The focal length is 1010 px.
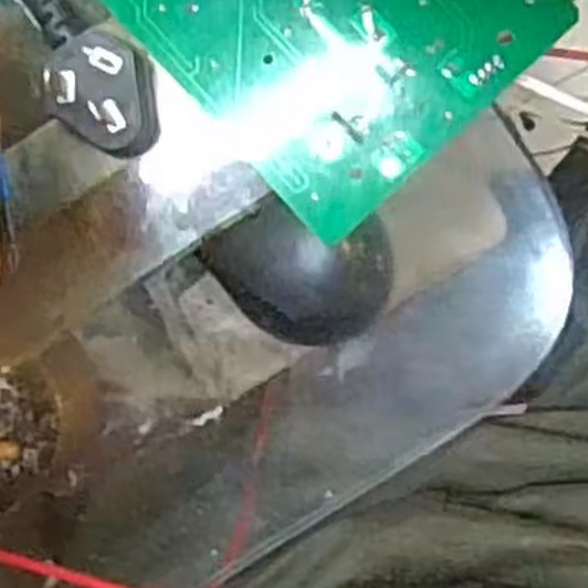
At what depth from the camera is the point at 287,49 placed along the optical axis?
0.273 metres

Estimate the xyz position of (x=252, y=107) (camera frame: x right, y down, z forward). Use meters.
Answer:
(-0.011, -0.051, 0.275)

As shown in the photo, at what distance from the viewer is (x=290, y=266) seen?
393 millimetres

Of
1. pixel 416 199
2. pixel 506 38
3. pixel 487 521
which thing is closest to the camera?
pixel 506 38

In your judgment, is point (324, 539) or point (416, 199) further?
point (324, 539)

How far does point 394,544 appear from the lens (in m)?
0.502

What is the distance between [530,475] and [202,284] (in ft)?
0.767

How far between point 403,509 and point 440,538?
0.082ft

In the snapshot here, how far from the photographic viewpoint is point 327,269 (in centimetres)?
40.0

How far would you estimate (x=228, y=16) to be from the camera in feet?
0.895

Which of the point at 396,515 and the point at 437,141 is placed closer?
the point at 437,141

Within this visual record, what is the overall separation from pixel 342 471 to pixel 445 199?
119 mm

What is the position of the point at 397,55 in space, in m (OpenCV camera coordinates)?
(0.028, -0.064, 0.271)

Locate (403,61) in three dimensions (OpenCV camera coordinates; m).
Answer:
(0.030, -0.063, 0.270)

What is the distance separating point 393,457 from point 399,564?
99 mm

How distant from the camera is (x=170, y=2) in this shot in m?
0.274

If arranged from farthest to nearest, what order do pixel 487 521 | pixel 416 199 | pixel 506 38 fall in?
pixel 487 521 → pixel 416 199 → pixel 506 38

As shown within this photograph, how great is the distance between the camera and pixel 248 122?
10.87 inches

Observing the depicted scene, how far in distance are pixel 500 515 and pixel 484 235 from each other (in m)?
0.165

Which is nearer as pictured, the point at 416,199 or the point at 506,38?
the point at 506,38

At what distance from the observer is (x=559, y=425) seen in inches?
21.94

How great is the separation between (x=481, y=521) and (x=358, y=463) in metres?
0.111

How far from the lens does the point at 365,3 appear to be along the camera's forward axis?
27.1 cm
